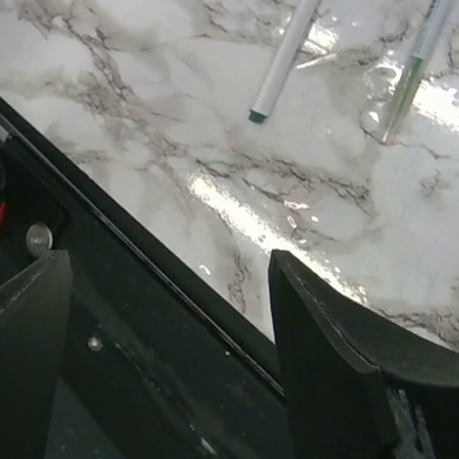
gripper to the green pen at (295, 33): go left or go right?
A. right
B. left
A
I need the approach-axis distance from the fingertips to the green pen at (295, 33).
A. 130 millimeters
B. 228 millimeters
B
